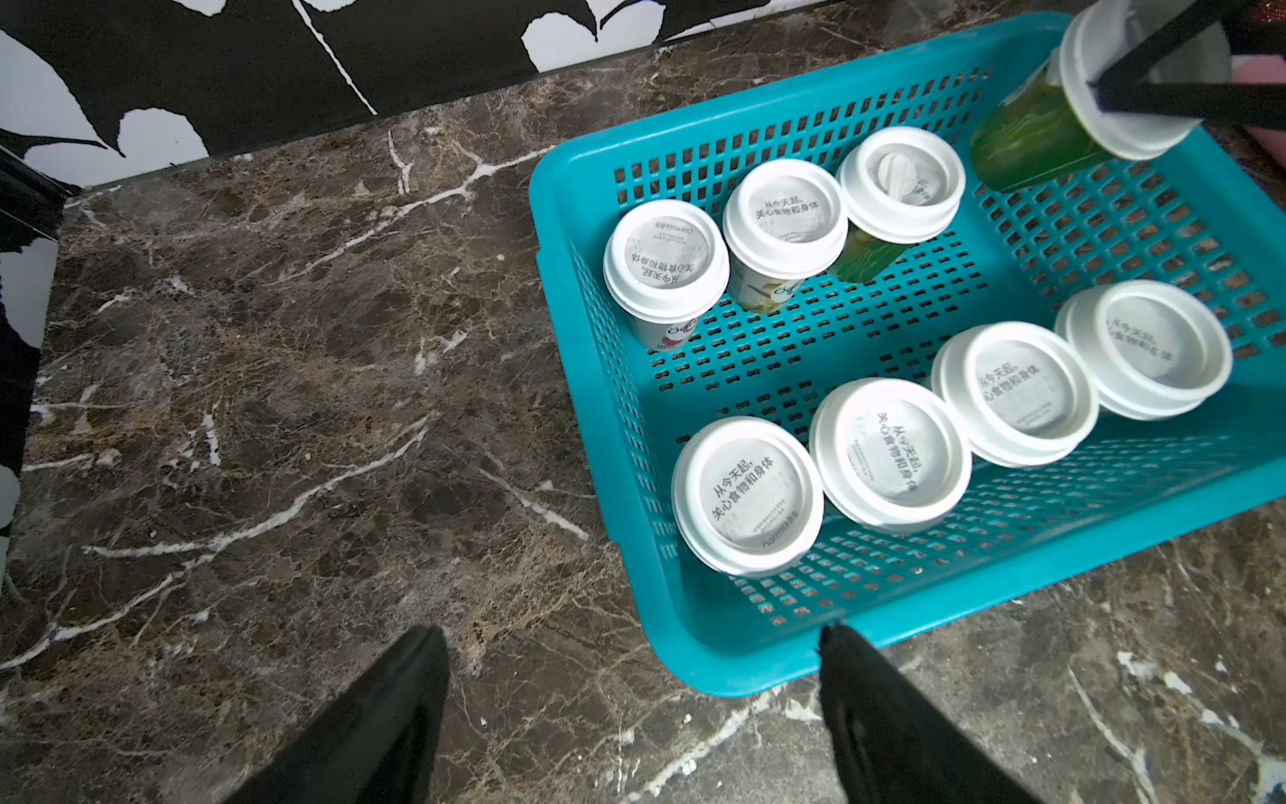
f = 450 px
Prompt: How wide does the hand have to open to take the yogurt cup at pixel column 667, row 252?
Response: 6.9 centimetres

